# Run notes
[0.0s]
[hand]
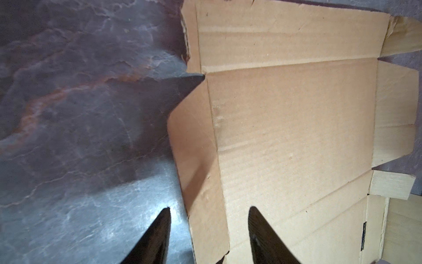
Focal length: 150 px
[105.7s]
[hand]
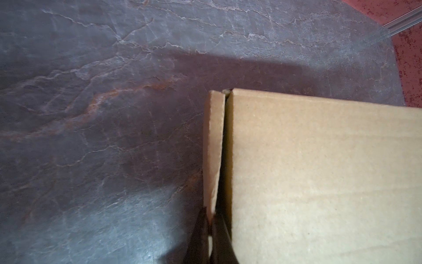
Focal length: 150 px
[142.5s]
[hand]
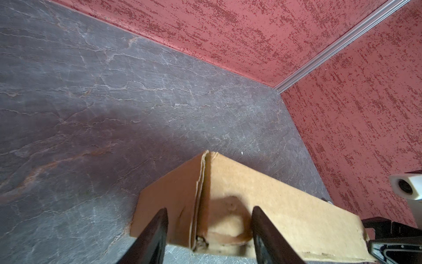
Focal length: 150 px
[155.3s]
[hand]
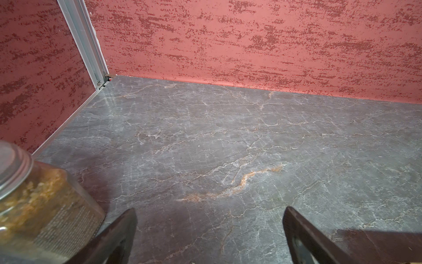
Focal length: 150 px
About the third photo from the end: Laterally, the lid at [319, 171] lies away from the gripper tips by 8 cm right.
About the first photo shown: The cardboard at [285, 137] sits 12 cm from the gripper's fingertips.
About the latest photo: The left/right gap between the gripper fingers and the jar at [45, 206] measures 11 cm left.
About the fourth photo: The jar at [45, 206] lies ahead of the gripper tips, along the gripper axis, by 1 cm.
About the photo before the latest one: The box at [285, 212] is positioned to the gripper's right.
